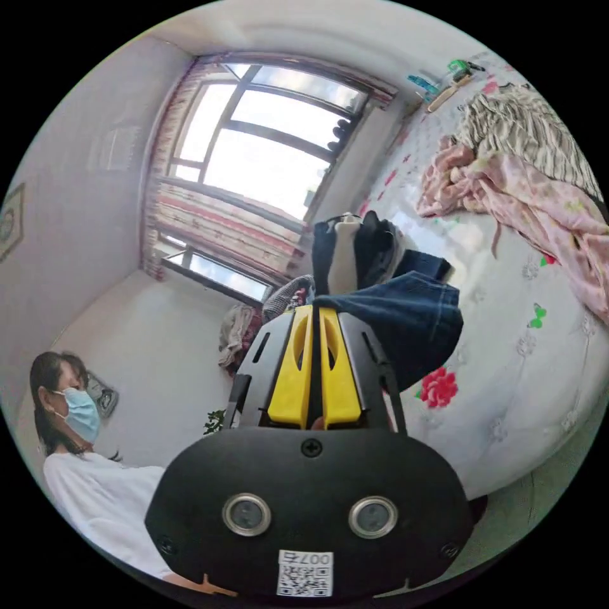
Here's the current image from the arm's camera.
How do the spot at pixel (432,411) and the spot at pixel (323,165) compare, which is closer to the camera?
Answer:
The spot at pixel (432,411).
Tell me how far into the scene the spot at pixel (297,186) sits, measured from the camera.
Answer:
Approx. 172 cm.
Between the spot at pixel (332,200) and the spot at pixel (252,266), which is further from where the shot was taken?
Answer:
The spot at pixel (252,266).
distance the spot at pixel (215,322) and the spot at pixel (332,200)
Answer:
Approx. 200 cm.
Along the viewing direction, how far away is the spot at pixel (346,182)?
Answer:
Approx. 149 cm.
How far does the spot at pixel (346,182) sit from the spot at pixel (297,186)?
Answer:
Approx. 56 cm.
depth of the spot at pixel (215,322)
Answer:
Approx. 211 cm.
